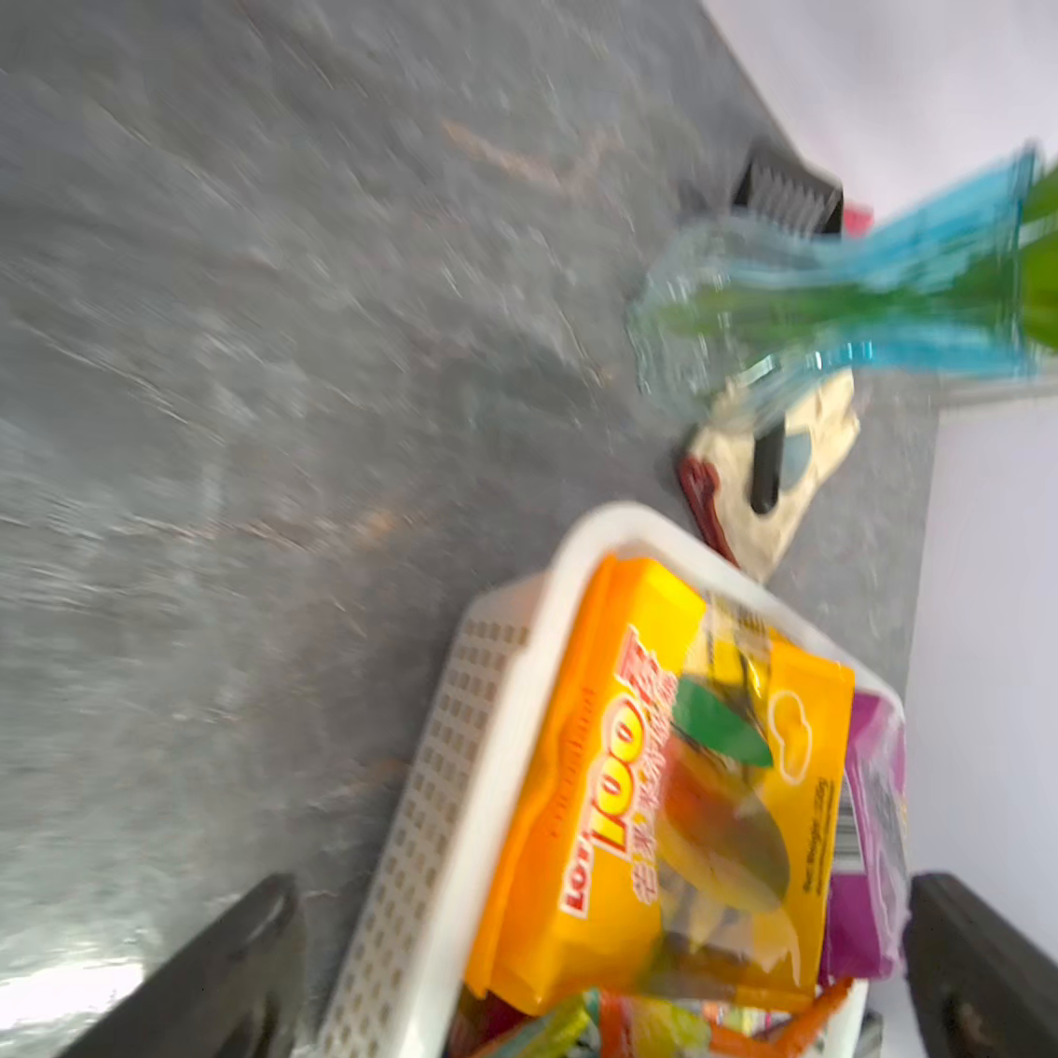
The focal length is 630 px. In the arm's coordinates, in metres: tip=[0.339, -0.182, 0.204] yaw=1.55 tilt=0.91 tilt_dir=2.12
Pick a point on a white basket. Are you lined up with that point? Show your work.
White basket: at (450, 864)
Where the gripper would land if lowered straight down: (209, 695)
Offset right in the image ≈ 0.031 m
Offset up in the image ≈ -0.033 m
Image right, in the arm's axes = (cos(yaw), sin(yaw)) = (cos(1.55), sin(1.55)) = (0.021, 1.000)
Image up, in the arm's axes = (-sin(yaw), cos(yaw)) = (-1.000, 0.021)
Move = offset right · image right + offset up · image up = 0.031 · (0.021, 1.000) + (-0.033) · (-1.000, 0.021) = (0.034, 0.030) m
Target = tip + move = (0.339, -0.182) + (0.034, 0.030) = (0.373, -0.152) m
Length of the move = √(0.034² + 0.030²) = 0.045 m
Lined up (within 0.02 m)? 0.045 ≥ 0.02, so no
